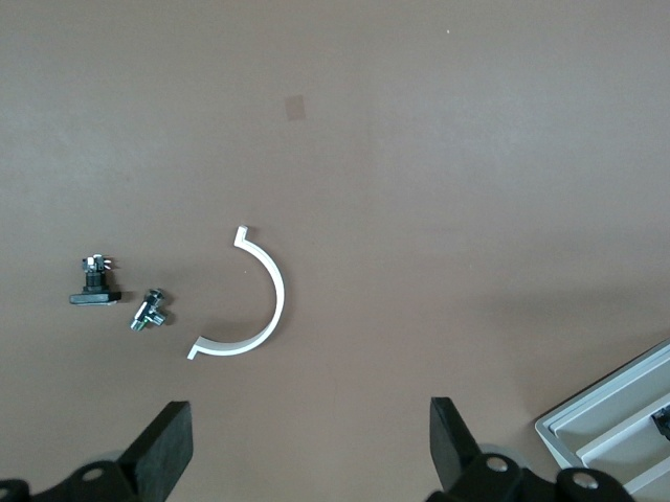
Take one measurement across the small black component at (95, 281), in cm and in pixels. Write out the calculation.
True span ~ 6.5 cm
Edges: (95, 254), (95, 304)
Span in the image = 304 - 254 = 50 px
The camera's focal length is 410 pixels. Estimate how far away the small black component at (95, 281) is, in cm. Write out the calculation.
Distance from the camera = focal length * true span / span in the image = 410 * 6.5 / 50 = 53.3 cm
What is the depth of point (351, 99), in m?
0.517
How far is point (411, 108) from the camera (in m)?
0.522
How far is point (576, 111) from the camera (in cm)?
52.9
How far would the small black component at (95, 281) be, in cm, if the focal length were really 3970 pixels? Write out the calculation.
Distance from the camera = focal length * true span / span in the image = 3970 * 6.5 / 50 = 516.1 cm
